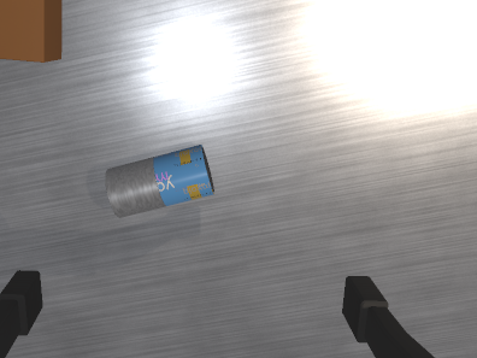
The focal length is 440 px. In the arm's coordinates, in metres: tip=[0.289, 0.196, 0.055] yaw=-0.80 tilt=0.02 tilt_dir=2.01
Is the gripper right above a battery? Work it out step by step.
Battery: pixel (159, 181)
Going straight down, the gripper lands at: (195, 192)
Gap right in the picture ≈ -0.017 m
Gap up in the picture ≈ 0.015 m
Picture right, in the arm's axes = (cos(yaw), sin(yaw)) = (cos(-0.80), sin(-0.80)) = (0.697, -0.717)
Picture up, in the arm's axes = (-sin(yaw), cos(yaw)) = (0.717, 0.697)
Move = gap right · picture right + gap up · picture up = -0.017 · (0.697, -0.717) + 0.015 · (0.717, 0.697) = (-0.001, 0.023) m
New position = tip + move = (0.289, 0.196) + (-0.001, 0.023) = (0.288, 0.219) m
Distance to move = √((-0.001)² + 0.023²) = 0.023 m
Lined up (within 0.02 m)? 0.023 ≥ 0.02, so no
